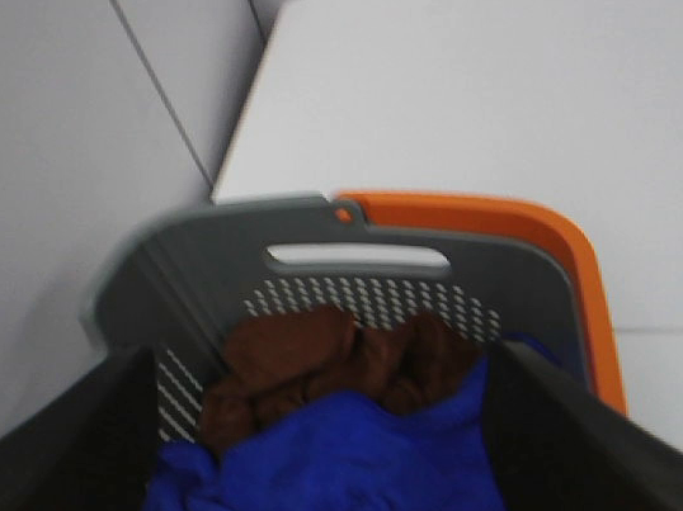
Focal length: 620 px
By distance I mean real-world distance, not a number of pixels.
Query: how far is it point (x=89, y=391) to point (x=625, y=317)
Result: In the real scene, point (x=89, y=391) and point (x=625, y=317) are separated by 0.461 m, point to point.
Query: how far is it point (x=206, y=183) to point (x=218, y=278)
Result: In the real scene, point (x=206, y=183) and point (x=218, y=278) are separated by 0.323 m, point to point.
Query: how far is it point (x=240, y=298) to point (x=535, y=315)
Result: In the real scene, point (x=240, y=298) and point (x=535, y=315) are separated by 0.193 m, point to point.
Query: Camera-to-point (x=240, y=298) range?
Result: In camera coordinates, point (x=240, y=298) has a depth of 0.434 m.
Query: Tell me the distance from the camera to point (x=527, y=329).
Result: As far as I can tell, point (x=527, y=329) is 0.381 m from the camera.
